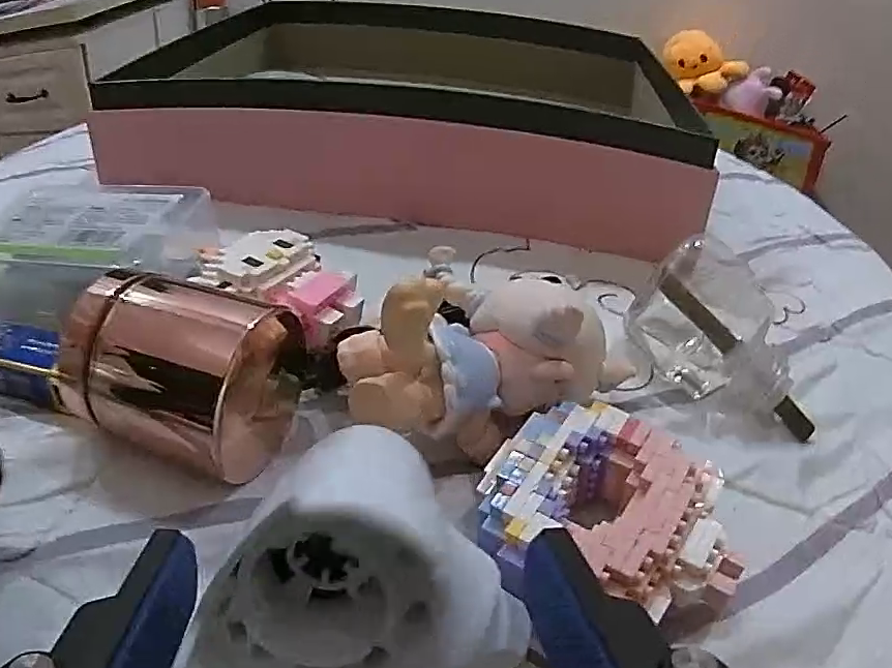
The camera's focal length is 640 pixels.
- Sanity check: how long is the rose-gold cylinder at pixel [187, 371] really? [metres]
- 0.061 m.
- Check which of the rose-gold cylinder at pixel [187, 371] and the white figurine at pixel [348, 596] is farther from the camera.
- The rose-gold cylinder.
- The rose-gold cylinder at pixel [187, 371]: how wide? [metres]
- 0.040 m.
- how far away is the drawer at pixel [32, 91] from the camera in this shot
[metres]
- 1.010 m.
